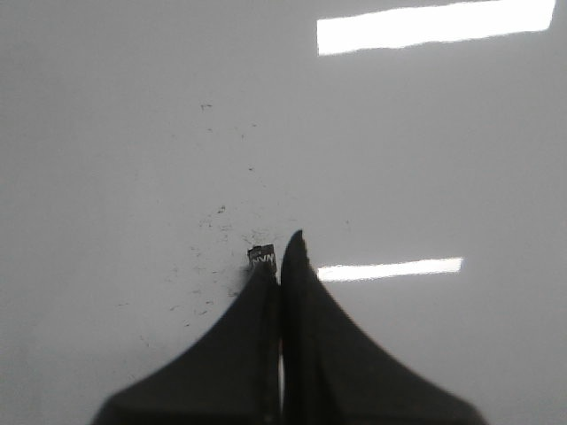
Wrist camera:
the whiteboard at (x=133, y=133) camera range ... 368 millimetres.
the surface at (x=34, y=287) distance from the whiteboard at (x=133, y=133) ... 143 millimetres.
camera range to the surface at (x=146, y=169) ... 360 millimetres.
